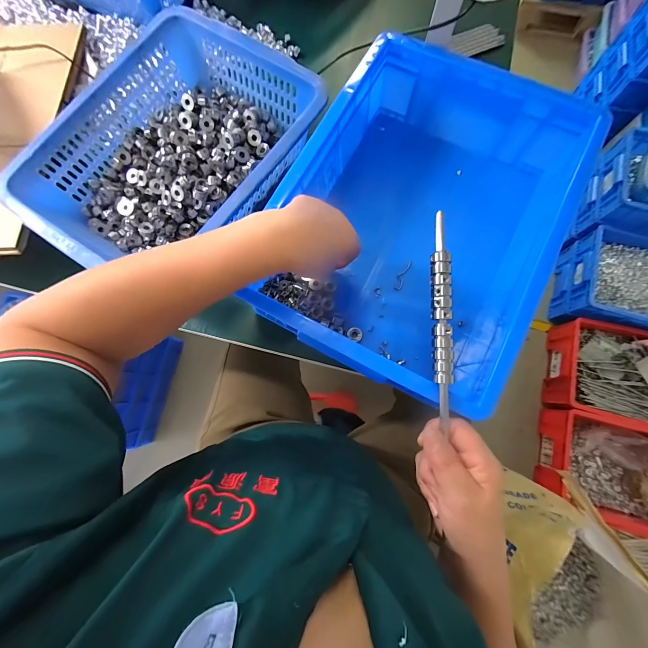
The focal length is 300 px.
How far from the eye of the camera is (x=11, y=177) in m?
0.365

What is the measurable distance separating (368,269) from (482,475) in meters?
0.276

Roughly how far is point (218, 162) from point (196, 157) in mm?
30

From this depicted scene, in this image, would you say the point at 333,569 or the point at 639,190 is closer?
the point at 333,569

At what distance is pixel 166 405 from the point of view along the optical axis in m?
1.148

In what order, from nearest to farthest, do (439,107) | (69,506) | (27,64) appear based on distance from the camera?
(69,506) → (439,107) → (27,64)

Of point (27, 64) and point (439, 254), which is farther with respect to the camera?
point (27, 64)

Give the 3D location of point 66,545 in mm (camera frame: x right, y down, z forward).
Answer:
(-125, 108, 145)

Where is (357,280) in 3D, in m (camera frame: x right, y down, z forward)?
(0.047, -0.060, 0.417)

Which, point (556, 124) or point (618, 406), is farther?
point (618, 406)

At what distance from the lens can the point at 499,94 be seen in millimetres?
390

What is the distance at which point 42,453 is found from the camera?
17.1cm

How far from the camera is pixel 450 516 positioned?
247mm

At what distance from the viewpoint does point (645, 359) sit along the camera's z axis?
1.046 m

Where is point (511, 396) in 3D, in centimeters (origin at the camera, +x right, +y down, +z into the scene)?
(80.1, 31.1, 127.6)

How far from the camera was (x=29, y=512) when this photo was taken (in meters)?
0.156

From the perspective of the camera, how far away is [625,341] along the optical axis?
3.560 ft

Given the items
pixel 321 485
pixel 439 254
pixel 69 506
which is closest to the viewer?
pixel 69 506

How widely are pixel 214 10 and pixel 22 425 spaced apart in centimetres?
73.1

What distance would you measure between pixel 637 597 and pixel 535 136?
0.845 meters

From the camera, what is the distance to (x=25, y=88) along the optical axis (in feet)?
1.513

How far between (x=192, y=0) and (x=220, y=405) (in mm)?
747

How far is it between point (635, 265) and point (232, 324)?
1410 millimetres
